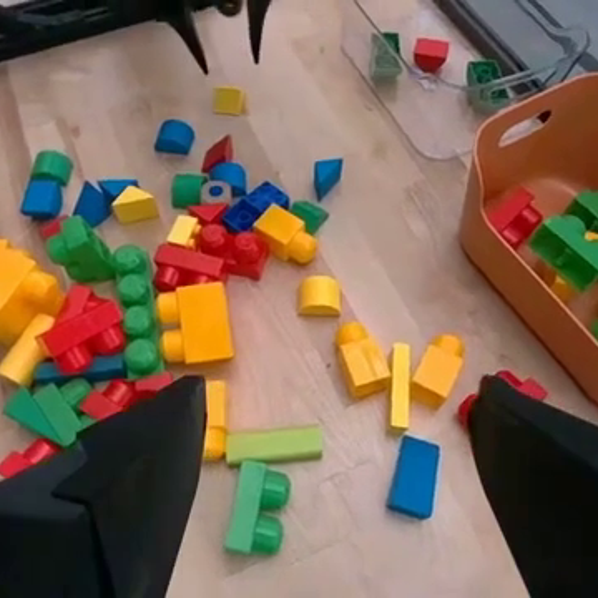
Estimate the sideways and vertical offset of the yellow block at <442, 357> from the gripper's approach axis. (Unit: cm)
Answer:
11.2 cm right; 14.2 cm down
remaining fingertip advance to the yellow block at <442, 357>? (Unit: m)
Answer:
0.300 m
